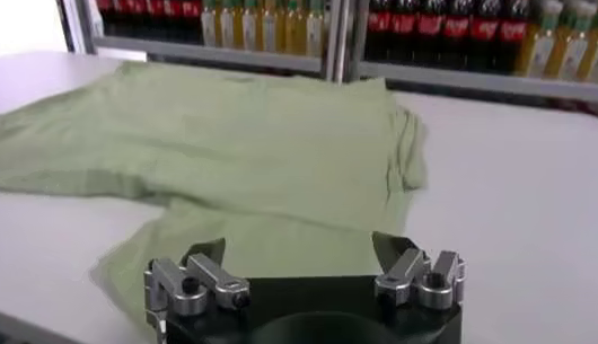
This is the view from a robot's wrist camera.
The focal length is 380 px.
The image puts the spot at x=476, y=140 at a depth of 433 mm.
From where the picture was taken, the spot at x=431, y=174 is about 377 mm away.
The image puts the spot at x=280, y=239 at a depth of 299 mm.
The spot at x=597, y=210 is at a depth of 338 mm.
In this image, the depth of the spot at x=253, y=41 is roughly 716 mm.
The direct distance between the spot at x=476, y=140 and the spot at x=280, y=239 works out to 273 mm.
